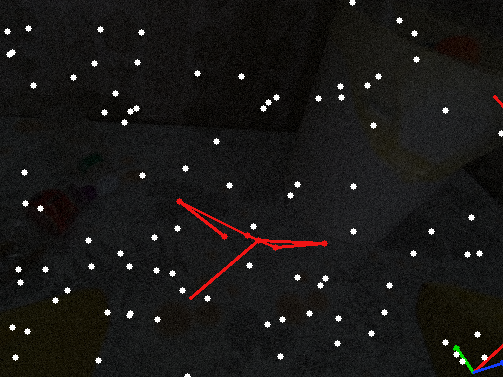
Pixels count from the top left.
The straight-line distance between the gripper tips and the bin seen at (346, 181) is 34.7 centimeters.
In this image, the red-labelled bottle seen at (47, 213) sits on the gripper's left.
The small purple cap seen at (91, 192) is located 38.0 centimeters from the end effector's fingertips.
